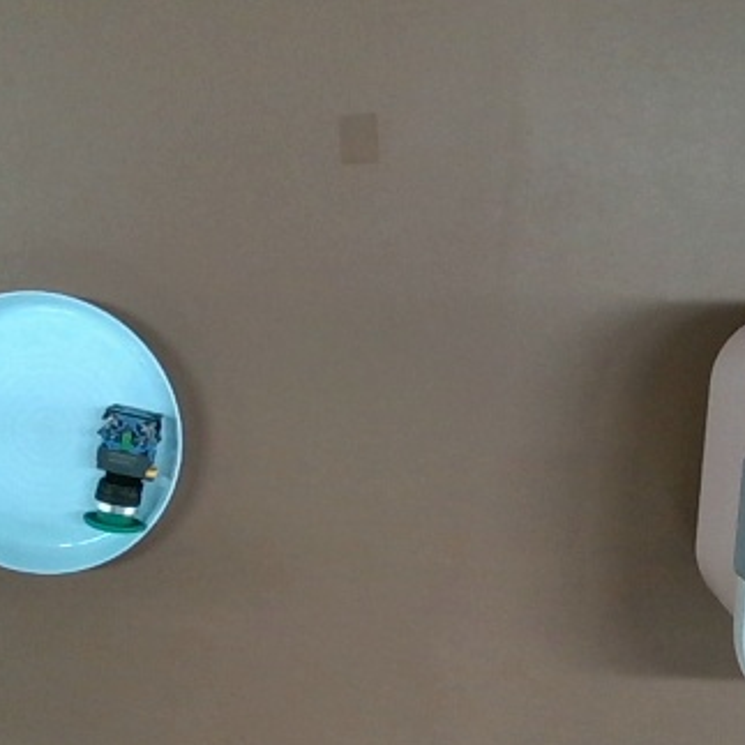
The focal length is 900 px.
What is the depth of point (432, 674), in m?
0.620
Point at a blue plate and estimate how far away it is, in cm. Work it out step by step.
Position in the image: (8, 393)
Endpoints: (39, 291), (39, 573)
Size in pixels = 573 - 291 = 282 px
True size ≈ 18.4 cm
Depth = focal length · true size / size in pixels = 900 · 18.4 / 282 = 58.7 cm
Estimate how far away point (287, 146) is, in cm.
55.0
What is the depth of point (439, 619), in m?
0.612
